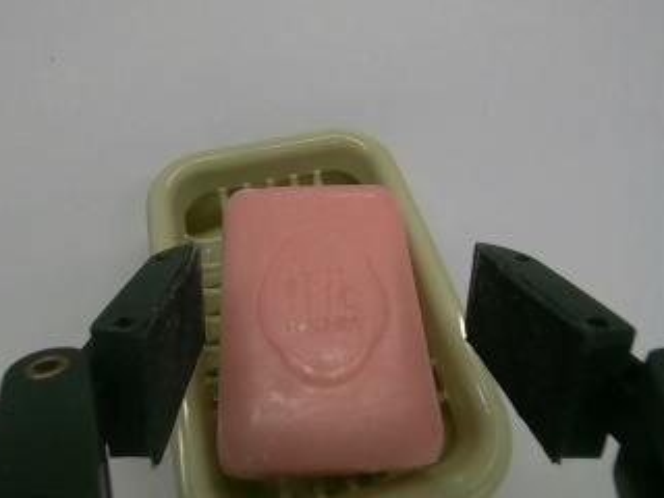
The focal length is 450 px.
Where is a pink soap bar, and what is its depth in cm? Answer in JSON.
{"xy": [328, 409], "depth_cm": 10.4}
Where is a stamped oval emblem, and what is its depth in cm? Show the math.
Pixel: (322, 306)
Edges: (273, 257), (370, 354)
Apparent size = sqrt((370 - 273)^2 + (354 - 257)^2) = 137 px
Physical size: about 3.5 cm
Distance = focal length * physical size / apparent size = 450 * 3.5 / 137 = 11.5 cm
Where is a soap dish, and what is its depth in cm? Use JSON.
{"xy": [326, 158], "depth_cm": 16.4}
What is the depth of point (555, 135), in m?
0.203
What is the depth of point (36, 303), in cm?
16.3
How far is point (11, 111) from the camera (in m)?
0.211
